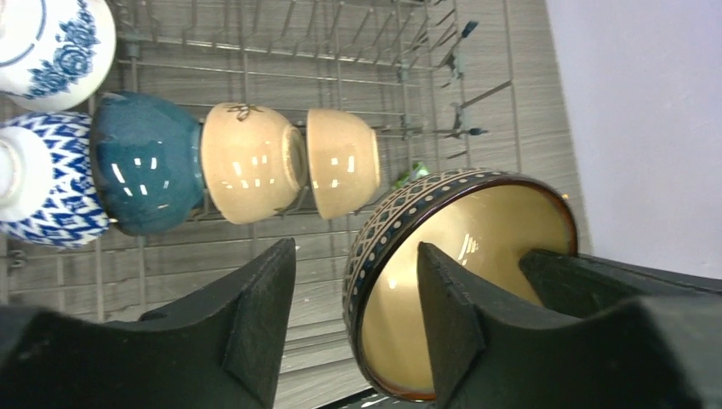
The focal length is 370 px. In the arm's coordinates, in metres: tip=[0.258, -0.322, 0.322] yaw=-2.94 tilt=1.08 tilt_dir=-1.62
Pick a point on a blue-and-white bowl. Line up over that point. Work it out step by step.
Blue-and-white bowl: at (54, 216)
Where the gripper would land: (354, 250)
Gap right in the image ~ -0.156 m
Gap up in the image ~ 0.028 m
Image right, in the arm's axes = (cos(yaw), sin(yaw)) = (cos(-2.94), sin(-2.94)) = (-0.980, -0.200)
Image up, in the arm's axes = (-sin(yaw), cos(yaw)) = (0.200, -0.980)
Move = gap right * image right + gap up * image up = -0.156 * (-0.980, -0.200) + 0.028 * (0.200, -0.980) = (0.158, 0.004) m
Target = tip + move = (0.258, -0.322) + (0.158, 0.004) = (0.416, -0.318) m
Length of the move = sqrt(0.158**2 + 0.004**2) = 0.158 m
Lined up to begin with (within 0.02 m)? 0.158 >= 0.02, so no
